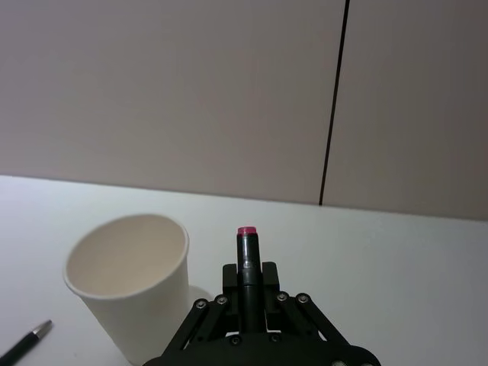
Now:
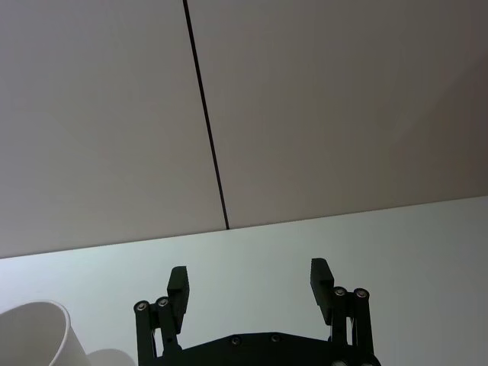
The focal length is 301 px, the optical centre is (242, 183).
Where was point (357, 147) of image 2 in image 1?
out of view
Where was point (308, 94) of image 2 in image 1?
[462, 26]
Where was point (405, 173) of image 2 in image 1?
out of view
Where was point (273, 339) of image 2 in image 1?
on the gripper
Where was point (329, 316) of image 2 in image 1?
on the gripper
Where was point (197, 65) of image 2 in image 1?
out of view
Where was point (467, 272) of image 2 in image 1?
out of view
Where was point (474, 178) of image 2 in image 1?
out of view
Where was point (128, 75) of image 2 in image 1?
out of view
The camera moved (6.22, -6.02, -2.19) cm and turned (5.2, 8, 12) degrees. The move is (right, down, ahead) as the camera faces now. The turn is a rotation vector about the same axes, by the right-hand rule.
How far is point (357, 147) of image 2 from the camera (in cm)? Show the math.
Same point in image 1: out of view, so can't triangulate
Estimated depth ≈ 40.6 cm
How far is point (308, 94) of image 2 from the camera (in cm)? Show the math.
Same point in image 1: (462, 26)
Lens distortion: small
With the camera's turn undone = (462, 26) rotated by (-5.2, -8, -12) degrees = (366, 37)
Parallax in x = 366 − 308 = 58 px
Pixels from centre = 366 − 242 = 124 px
Depth = (focal length × move right − pixels from centre × move ahead) / parallax = (301 × 6.22 − 124 × (-2.19)) / 58 = (1872.22 − (-271.56)) / 58 = 2143.78 / 58 = 37.0 cm
